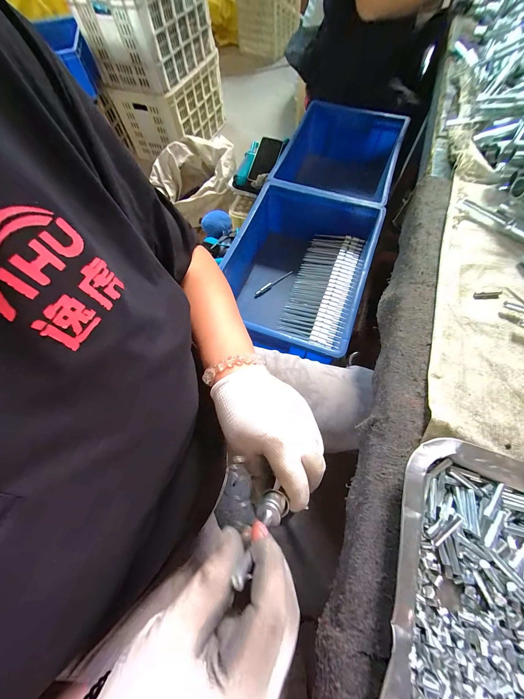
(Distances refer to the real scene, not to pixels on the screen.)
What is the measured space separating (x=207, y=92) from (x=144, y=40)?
1.056 feet

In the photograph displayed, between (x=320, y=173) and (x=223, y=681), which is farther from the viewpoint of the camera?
(x=320, y=173)

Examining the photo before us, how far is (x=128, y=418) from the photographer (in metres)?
0.16

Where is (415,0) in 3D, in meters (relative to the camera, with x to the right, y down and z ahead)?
(0.446, -1.013, 0.706)

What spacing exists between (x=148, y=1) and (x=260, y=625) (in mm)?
1502

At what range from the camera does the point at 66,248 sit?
0.455 feet

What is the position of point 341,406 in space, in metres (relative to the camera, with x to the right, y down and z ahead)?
(0.108, 0.077, 0.331)

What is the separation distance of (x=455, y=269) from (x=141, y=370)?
0.34 metres

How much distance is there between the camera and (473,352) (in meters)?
0.24

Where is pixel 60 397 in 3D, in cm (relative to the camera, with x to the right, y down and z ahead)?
(-11.6, 2.7, 13.9)

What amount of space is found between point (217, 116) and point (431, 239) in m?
1.48

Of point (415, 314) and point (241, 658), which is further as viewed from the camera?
point (415, 314)

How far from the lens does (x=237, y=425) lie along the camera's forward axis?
8.49 inches

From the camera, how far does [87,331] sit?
14.5 cm

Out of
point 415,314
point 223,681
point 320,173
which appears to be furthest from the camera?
point 320,173

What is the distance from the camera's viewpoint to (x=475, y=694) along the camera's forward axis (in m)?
0.14

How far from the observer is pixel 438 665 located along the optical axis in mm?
147

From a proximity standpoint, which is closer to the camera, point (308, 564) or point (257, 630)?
point (257, 630)

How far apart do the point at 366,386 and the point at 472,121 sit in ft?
1.53

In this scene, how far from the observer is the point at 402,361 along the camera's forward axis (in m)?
0.24

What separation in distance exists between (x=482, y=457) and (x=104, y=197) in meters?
0.33

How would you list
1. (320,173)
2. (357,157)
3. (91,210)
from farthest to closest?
(320,173)
(357,157)
(91,210)

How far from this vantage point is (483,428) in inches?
8.34
